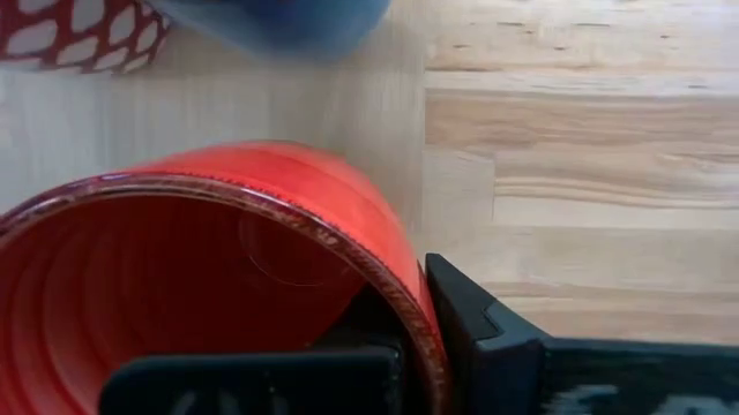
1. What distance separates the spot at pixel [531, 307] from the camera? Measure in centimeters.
23.0
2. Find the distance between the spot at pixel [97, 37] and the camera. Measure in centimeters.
13.0
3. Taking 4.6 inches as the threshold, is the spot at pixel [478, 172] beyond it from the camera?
Yes
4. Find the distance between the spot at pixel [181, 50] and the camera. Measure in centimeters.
17.1
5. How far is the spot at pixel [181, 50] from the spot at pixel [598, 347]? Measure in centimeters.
19.5
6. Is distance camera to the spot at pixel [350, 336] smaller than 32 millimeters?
No
